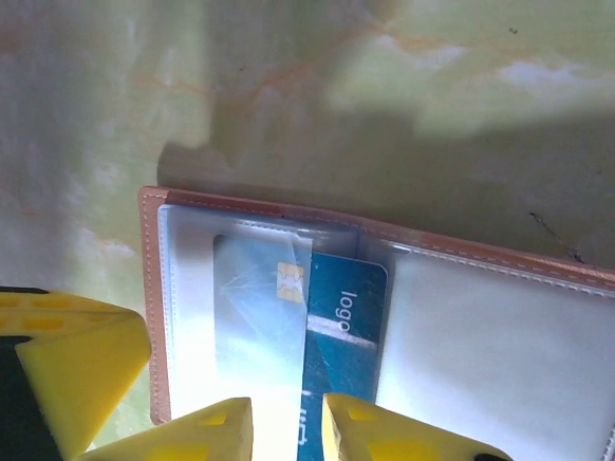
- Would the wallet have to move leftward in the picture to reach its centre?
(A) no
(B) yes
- (B)
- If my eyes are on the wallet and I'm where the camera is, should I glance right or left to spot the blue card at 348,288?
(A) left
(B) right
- (A)
